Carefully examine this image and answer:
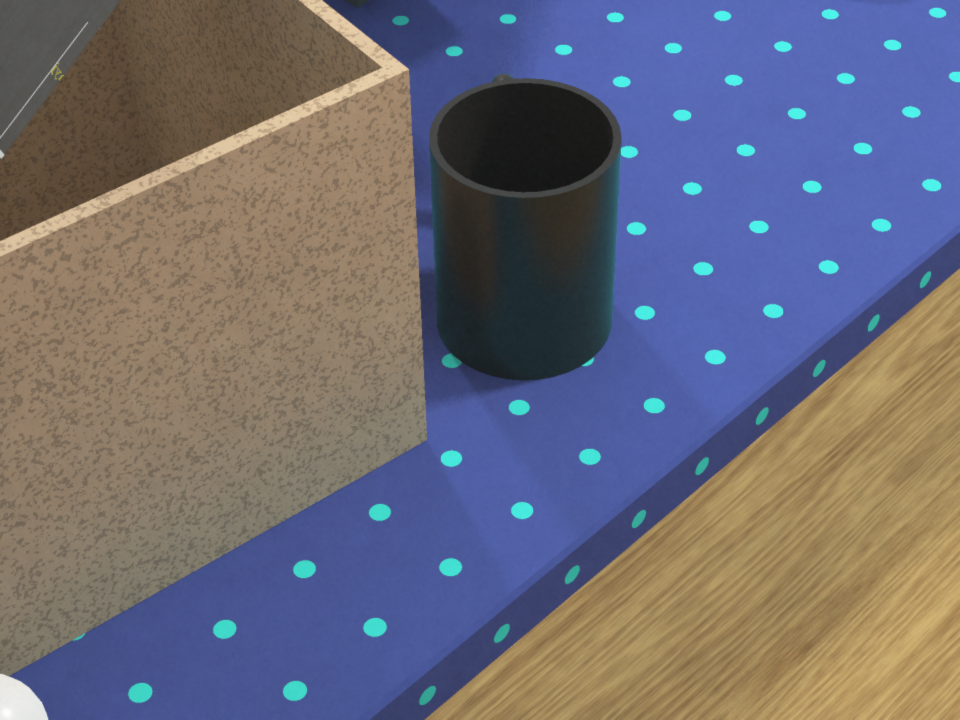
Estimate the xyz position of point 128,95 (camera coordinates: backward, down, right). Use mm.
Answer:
(-768, -110, -146)

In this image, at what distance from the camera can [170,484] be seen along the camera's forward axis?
2.030 feet

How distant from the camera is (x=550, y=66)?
864mm

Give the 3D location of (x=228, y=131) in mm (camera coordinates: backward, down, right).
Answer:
(-704, -87, -96)

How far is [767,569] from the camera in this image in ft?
5.248

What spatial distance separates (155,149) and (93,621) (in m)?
0.229

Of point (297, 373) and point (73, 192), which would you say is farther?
point (73, 192)

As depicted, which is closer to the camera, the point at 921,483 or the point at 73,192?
the point at 73,192

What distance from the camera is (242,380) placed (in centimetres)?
61.2

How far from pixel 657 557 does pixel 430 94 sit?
834 millimetres

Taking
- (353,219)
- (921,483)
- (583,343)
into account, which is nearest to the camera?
(353,219)

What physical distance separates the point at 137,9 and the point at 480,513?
0.789 feet

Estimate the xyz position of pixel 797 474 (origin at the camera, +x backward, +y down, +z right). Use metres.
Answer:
(-1.676, 0.104, 0.287)

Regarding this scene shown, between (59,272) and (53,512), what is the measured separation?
0.094 meters

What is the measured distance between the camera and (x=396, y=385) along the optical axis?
66.6 cm

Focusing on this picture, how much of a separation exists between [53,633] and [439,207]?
0.205 m

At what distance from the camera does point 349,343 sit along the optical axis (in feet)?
2.085

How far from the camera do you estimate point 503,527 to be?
0.667 metres

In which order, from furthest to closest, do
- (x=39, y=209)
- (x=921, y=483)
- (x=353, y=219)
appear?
(x=921, y=483), (x=39, y=209), (x=353, y=219)

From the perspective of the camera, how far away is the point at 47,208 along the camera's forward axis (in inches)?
30.52

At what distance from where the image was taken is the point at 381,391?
2.172ft

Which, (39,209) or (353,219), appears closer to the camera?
(353,219)

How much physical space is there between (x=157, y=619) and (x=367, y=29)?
35.5 cm
